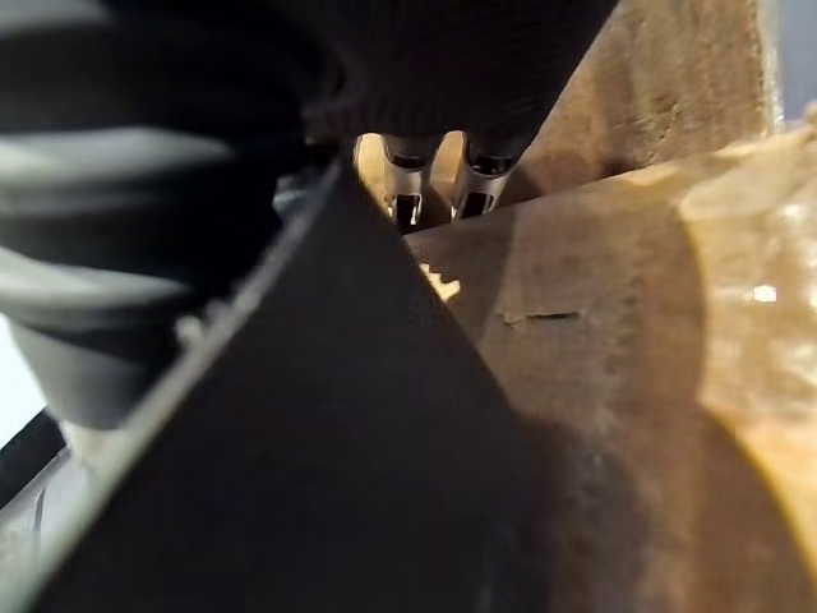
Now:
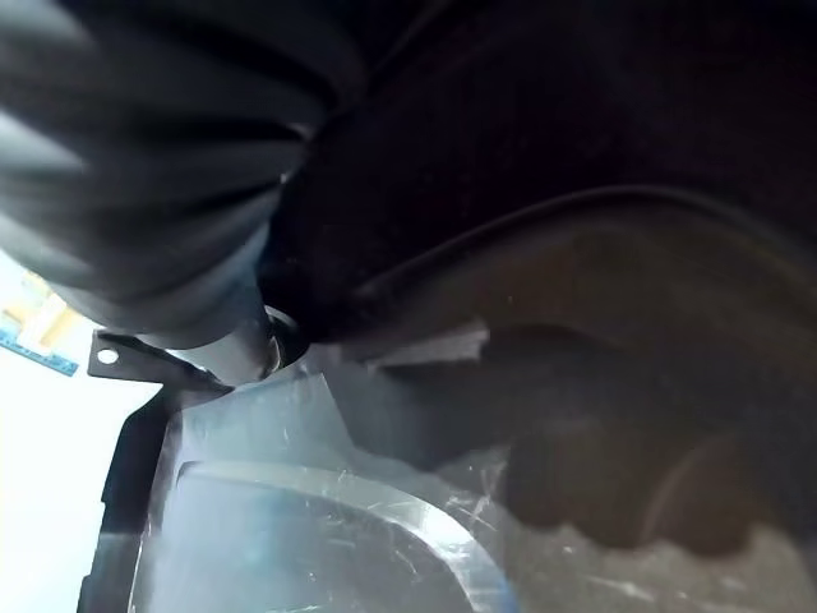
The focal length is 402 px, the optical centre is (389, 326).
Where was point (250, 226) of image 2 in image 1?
on the gripper
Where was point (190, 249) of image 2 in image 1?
on the gripper
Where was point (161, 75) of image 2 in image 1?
on the gripper
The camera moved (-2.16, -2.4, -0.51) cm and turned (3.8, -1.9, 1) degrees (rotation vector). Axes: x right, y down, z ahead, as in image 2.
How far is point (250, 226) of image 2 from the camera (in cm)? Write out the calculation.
Match in image 1: it moves with the camera, so can't triangulate
Estimated depth ≈ 6.9 cm
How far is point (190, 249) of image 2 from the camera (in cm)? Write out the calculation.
Match in image 1: it moves with the camera, so can't triangulate
Estimated depth ≈ 6.4 cm
